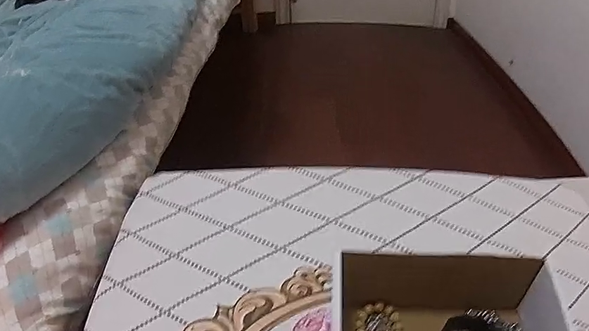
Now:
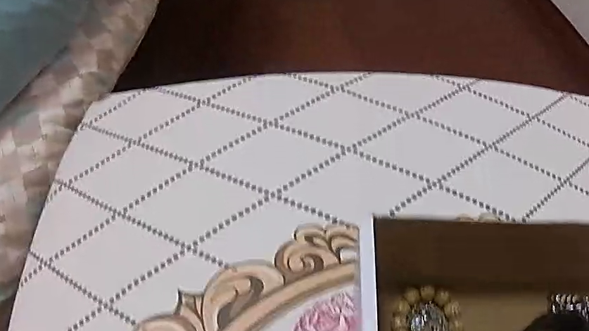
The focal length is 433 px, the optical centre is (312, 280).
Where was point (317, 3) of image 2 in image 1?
[315, 101]
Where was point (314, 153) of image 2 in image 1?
[309, 223]
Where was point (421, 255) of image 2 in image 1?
[374, 278]
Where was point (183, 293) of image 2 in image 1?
[220, 306]
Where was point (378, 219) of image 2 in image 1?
[344, 253]
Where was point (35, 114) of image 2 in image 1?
[101, 181]
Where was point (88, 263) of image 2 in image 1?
[150, 286]
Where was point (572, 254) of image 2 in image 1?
[472, 277]
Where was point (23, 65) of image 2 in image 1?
[95, 141]
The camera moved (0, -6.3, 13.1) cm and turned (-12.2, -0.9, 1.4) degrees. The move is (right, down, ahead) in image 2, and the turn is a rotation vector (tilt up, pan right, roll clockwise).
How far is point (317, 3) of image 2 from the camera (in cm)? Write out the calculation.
Same point in image 1: (315, 101)
Lens distortion: too large to triangulate
Depth by eye: about 116.3 cm
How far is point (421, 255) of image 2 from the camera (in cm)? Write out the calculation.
Same point in image 1: (374, 278)
Lens distortion: small
With the camera's turn undone = (374, 278) rotated by (12.2, 0.9, -1.4) degrees = (381, 183)
Parallax in y = 183 - 255 = -72 px
Pixels from centre = 183 - 280 = -97 px
Depth = (focal length * move down - pixels from centre * move ahead) / parallax = (433 * (-6.3) - (-97) * 13.1) / (-72) = (-2727.9 - (-1270.7)) / (-72) = -1457.2 / (-72) = 20.2 cm
